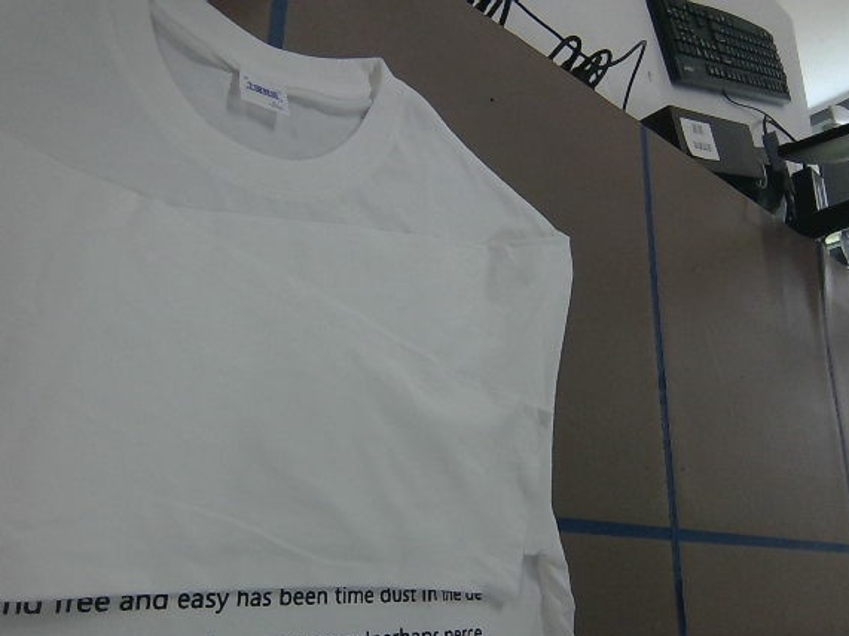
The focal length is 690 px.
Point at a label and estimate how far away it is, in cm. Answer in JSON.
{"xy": [699, 140], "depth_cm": 87.7}
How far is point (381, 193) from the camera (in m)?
0.45
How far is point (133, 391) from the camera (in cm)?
31.7
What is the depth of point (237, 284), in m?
0.36
